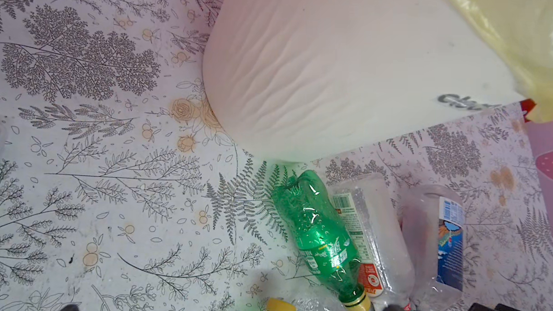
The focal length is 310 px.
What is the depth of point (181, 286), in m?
0.318
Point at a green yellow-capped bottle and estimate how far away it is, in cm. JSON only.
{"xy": [303, 206], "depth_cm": 34.1}
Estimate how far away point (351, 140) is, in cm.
28.0
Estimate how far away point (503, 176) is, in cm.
60.0
